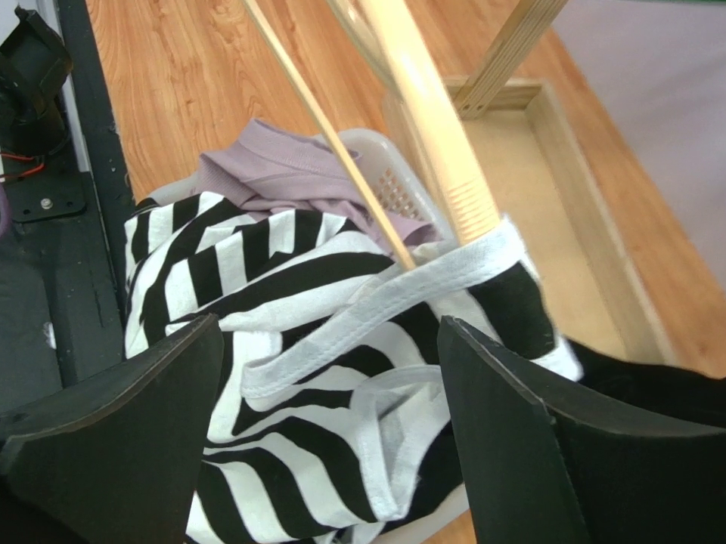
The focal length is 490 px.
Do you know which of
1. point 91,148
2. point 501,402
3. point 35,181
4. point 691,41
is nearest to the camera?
point 501,402

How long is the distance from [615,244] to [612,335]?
0.361 ft

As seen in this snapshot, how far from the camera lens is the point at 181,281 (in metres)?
0.319

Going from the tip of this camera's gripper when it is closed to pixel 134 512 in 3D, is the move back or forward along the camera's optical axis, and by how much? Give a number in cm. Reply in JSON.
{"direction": "back", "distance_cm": 6.9}

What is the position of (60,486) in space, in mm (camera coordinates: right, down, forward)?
(-38, 27, 58)

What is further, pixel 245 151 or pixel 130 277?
pixel 245 151

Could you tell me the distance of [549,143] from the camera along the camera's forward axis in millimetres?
687

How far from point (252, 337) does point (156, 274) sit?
112 millimetres

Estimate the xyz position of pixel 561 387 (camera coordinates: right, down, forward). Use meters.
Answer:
(0.036, 0.021, 0.091)

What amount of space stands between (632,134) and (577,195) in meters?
0.193

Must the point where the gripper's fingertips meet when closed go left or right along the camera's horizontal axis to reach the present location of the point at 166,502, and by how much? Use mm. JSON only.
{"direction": "left", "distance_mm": 29}

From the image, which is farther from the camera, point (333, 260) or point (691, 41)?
point (691, 41)

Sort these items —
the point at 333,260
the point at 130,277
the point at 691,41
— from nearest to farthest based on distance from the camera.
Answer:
the point at 333,260 < the point at 130,277 < the point at 691,41

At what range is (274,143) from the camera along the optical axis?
0.402m

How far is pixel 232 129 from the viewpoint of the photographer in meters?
0.581

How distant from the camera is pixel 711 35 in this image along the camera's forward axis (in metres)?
0.629

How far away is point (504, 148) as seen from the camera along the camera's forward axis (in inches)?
26.83

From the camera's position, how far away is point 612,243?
2.006ft

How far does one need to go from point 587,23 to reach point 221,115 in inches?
23.06

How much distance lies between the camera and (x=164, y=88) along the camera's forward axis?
22.76 inches

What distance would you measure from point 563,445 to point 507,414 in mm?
21

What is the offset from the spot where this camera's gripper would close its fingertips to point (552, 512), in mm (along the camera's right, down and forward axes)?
(38, 18, -77)

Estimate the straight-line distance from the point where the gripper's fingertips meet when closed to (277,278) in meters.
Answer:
0.154

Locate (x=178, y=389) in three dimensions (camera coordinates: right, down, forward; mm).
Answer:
(-40, 25, 103)

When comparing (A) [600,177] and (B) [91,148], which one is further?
(A) [600,177]

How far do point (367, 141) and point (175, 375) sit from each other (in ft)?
1.402

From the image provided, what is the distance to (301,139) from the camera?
1.468ft
